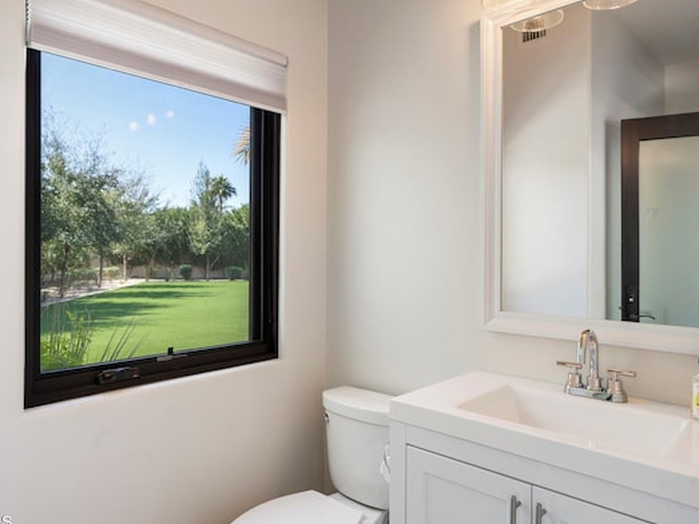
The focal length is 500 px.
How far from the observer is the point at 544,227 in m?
1.45

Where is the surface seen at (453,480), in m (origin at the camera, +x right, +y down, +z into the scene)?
(0.24, 0.50, 1.13)

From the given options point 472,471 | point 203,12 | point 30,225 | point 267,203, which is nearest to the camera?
point 472,471

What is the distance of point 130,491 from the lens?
1441mm

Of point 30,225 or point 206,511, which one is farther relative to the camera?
point 206,511

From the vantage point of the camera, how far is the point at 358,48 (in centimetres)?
193

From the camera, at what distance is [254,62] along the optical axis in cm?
175

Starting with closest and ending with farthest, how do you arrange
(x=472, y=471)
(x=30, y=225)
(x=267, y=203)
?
(x=472, y=471), (x=30, y=225), (x=267, y=203)

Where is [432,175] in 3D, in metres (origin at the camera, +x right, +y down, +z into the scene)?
(0.28, -0.29, 1.70)

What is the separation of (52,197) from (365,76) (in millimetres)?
1161

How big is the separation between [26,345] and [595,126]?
63.8 inches

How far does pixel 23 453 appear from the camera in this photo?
1.23 metres

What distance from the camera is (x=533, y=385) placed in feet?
4.57

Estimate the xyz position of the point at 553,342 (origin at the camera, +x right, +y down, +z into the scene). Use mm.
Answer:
(581, 230, 1420)

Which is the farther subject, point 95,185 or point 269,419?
point 269,419

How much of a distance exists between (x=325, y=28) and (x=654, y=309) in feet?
5.21

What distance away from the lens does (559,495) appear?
98 cm

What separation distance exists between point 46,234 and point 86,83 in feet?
1.51

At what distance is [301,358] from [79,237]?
919 millimetres

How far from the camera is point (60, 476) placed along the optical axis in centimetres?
130

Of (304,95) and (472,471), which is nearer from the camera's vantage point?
(472,471)

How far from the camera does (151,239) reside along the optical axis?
1.62m

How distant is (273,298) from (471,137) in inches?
36.9
